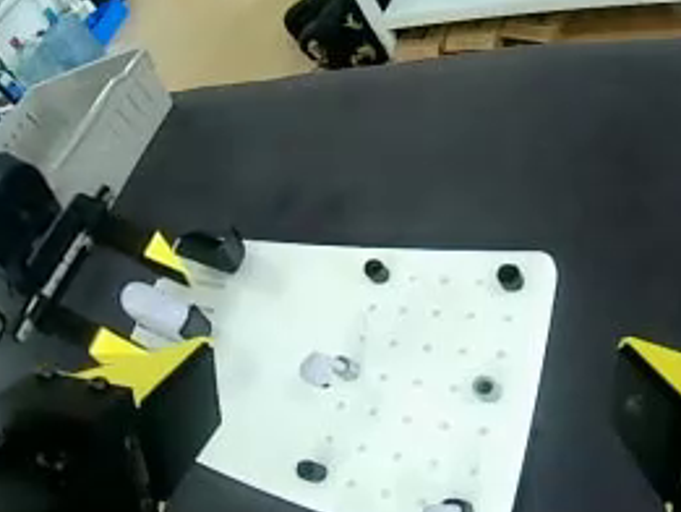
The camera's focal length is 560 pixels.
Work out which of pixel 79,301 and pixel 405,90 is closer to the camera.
pixel 405,90
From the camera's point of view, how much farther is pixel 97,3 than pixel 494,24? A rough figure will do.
2.4 metres
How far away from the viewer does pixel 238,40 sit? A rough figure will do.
2.4 metres
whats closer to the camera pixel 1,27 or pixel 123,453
pixel 123,453
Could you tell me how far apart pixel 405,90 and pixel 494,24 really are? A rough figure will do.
1.3 metres
